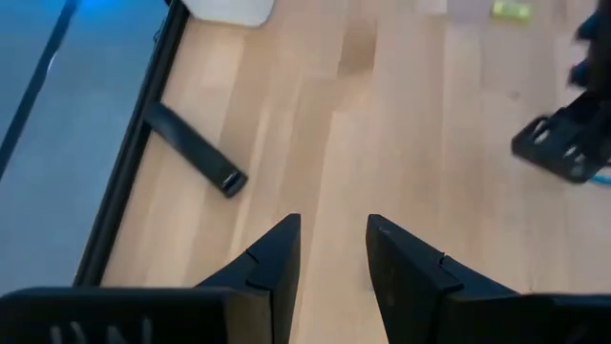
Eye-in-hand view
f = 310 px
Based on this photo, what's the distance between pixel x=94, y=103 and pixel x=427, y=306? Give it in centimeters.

roughly 180.6 centimeters

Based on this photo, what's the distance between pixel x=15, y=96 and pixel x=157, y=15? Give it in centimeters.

roughly 80.5 centimeters

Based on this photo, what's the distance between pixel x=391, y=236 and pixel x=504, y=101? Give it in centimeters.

roughly 40.2 centimeters

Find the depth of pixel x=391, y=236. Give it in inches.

roughly 3.3 inches

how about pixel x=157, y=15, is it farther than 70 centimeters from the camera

yes

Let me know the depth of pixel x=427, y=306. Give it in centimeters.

roughly 6.2 centimeters

